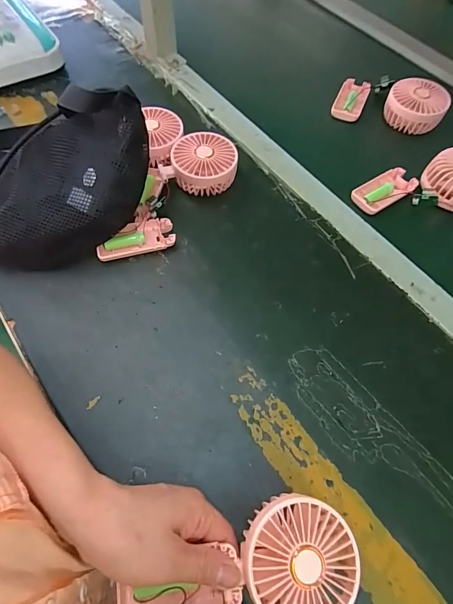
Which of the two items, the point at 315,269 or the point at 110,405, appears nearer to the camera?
the point at 110,405

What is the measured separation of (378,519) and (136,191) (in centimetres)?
39.8

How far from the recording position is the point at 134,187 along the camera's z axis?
381mm

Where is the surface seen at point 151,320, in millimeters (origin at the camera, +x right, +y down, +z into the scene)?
(-85, 21, 396)

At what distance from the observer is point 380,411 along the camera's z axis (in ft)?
1.175

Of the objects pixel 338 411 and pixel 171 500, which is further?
pixel 338 411

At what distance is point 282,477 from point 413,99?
535mm

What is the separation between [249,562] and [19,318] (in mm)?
333

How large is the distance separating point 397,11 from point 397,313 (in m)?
0.726

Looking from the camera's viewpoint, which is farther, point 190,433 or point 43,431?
point 190,433

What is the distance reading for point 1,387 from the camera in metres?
0.273

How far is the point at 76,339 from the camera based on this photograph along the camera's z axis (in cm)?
38.4

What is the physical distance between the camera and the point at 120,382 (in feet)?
1.188

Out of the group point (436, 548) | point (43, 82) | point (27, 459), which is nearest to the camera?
point (27, 459)

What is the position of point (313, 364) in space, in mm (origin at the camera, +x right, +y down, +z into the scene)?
(94, 68, 379)

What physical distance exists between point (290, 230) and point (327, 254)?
5.8cm

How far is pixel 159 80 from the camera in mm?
607

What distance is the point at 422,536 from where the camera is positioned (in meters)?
0.308

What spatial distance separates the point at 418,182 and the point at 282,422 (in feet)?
1.211

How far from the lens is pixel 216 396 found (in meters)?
0.360

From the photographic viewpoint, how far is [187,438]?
34.0cm

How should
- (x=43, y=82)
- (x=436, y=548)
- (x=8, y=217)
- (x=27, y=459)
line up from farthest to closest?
(x=43, y=82), (x=8, y=217), (x=436, y=548), (x=27, y=459)

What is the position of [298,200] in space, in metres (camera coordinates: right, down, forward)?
(0.097, -0.136, 0.478)
